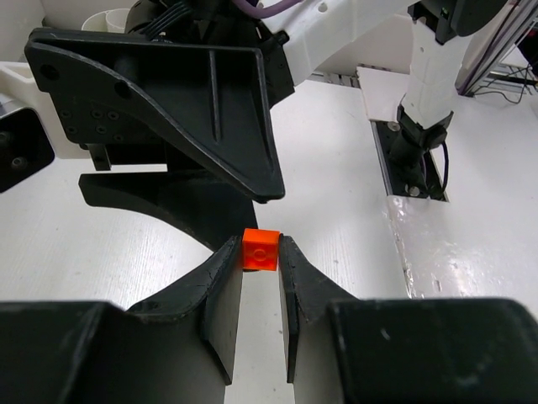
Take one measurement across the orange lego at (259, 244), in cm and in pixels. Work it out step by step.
Physical span ≈ 1.8 cm
Opposite edges: (258, 269), (261, 230)
Span in the image = √((261 − 258)² + (269 − 230)²) = 39 px
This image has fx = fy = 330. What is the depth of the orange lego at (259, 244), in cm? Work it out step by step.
Distance = focal length × physical span ÷ span in the image = 330 × 1.8 ÷ 39 = 15.2 cm
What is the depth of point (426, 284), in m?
0.53
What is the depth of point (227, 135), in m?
0.14
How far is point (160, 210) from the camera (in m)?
0.19
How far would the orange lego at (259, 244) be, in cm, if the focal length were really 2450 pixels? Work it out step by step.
Distance = focal length × physical span ÷ span in the image = 2450 × 1.8 ÷ 39 = 113.1 cm
